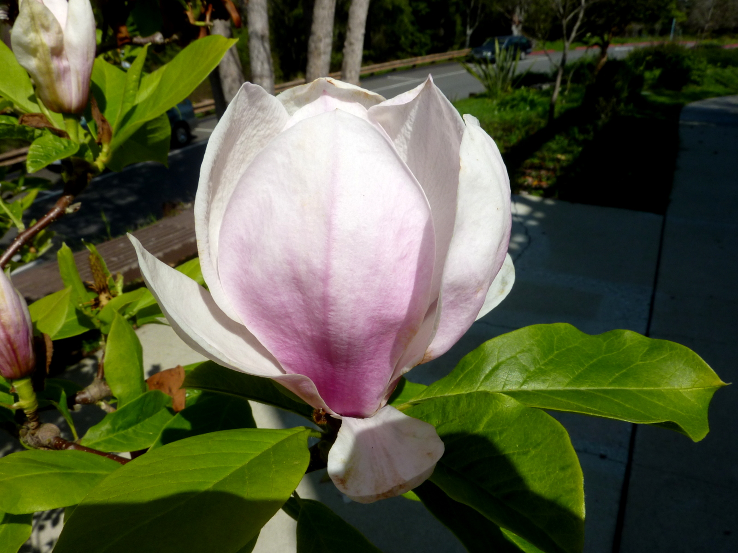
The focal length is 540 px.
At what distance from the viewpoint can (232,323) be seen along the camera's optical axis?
0.54 metres

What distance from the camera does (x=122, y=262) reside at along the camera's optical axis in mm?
3549

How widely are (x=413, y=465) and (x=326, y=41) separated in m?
2.51

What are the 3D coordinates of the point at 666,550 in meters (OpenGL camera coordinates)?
(1.11, -1.03, -2.02)

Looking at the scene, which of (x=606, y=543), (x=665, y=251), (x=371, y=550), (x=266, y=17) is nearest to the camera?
(x=371, y=550)

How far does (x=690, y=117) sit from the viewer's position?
891cm

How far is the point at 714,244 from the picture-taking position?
442 cm

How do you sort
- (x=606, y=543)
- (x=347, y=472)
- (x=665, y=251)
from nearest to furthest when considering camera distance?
(x=347, y=472) → (x=606, y=543) → (x=665, y=251)

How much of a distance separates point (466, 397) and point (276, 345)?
8.9 inches

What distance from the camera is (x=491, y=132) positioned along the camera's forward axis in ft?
25.3

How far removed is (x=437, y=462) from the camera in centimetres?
58

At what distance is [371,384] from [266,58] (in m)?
2.30

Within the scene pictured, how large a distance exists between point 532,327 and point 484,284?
0.27 metres

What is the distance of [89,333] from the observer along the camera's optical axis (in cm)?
347

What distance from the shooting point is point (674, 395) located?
2.09 feet

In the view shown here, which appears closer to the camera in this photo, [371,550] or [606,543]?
[371,550]

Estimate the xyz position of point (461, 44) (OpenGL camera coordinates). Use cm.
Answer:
(476, 1192, -2755)

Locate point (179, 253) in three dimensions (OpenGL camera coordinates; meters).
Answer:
(-1.32, 0.16, -3.73)

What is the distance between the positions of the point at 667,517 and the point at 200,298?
7.55 ft

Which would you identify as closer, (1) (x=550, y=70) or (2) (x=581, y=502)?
(2) (x=581, y=502)

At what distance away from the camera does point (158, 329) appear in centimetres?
358

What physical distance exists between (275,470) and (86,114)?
79 cm

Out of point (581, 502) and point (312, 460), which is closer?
point (581, 502)
